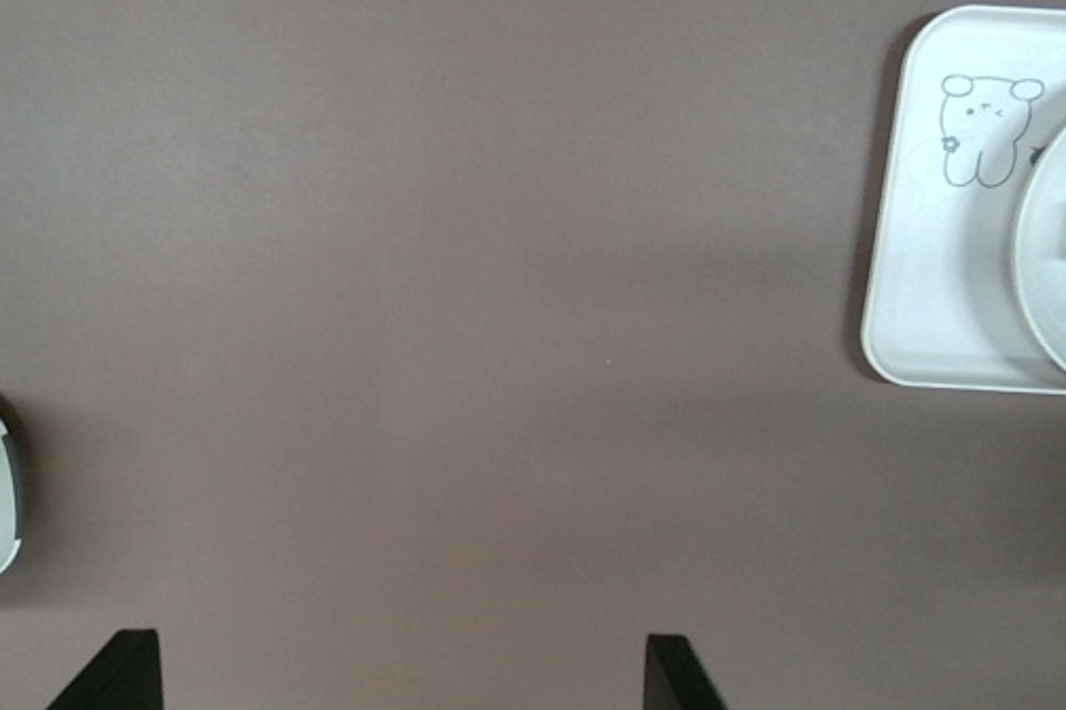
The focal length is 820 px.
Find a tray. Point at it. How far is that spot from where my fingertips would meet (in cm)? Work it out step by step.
Where the fingertips would meet: pixel (402, 682), depth ≈ 16.4 cm
Tray: pixel (956, 257), depth ≈ 49.6 cm
Ahead = object depth − fingertip depth = 49.6 − 16.4 = 33.2 cm
Right of the fingertips ≈ 31.6 cm
Down from the fingertips ≈ -13.2 cm
Total distance = √(ahead² + right² + down²) = √(33.2² + 31.6² + (-13.2)²) = 47.7 cm
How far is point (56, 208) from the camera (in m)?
0.49
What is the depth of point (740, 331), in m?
0.51
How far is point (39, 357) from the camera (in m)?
0.51
